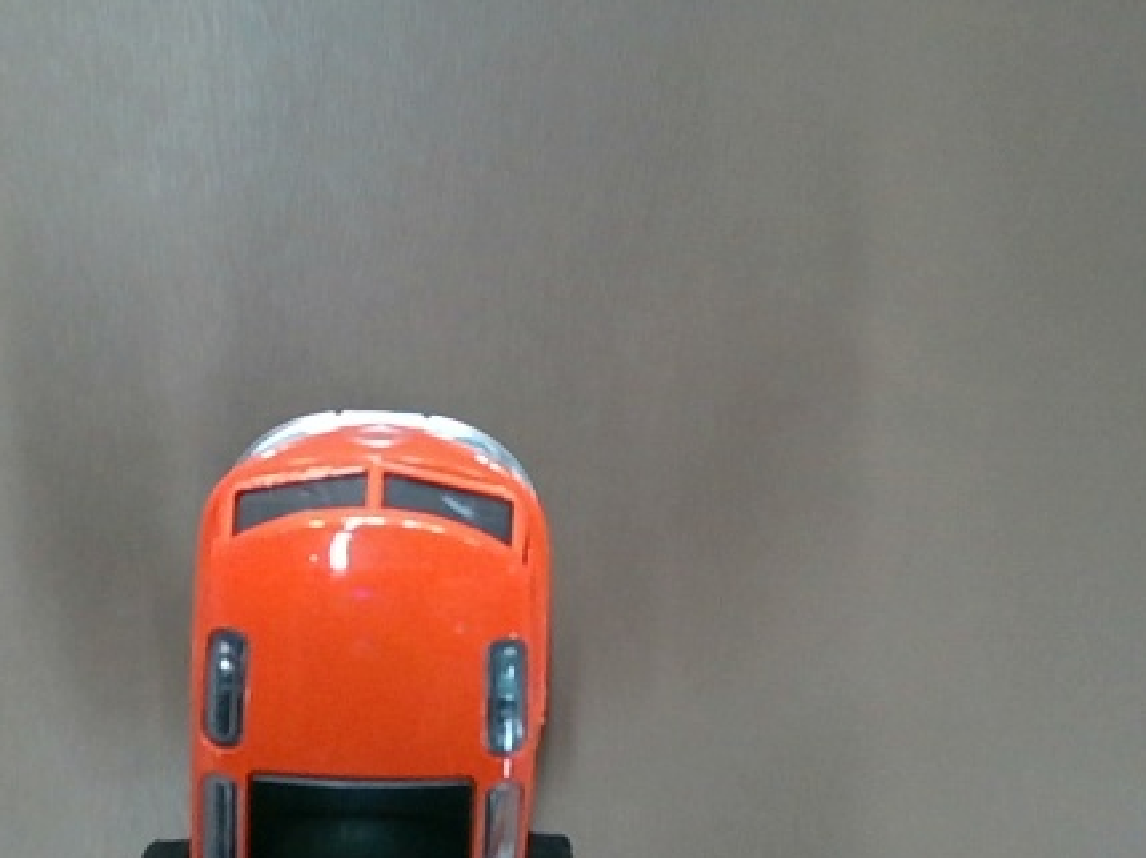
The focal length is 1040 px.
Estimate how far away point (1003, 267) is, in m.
0.178
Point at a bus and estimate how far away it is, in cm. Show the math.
Position in the image: (371, 542)
Endpoints: (193, 770), (534, 770)
Span in the image = 534 - 193 = 341 px
Actual span ≈ 4.1 cm
Distance = focal length * actual span / span in the image = 1040 * 4.1 / 341 = 12.5 cm
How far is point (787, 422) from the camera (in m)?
0.177
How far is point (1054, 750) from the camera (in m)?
0.184
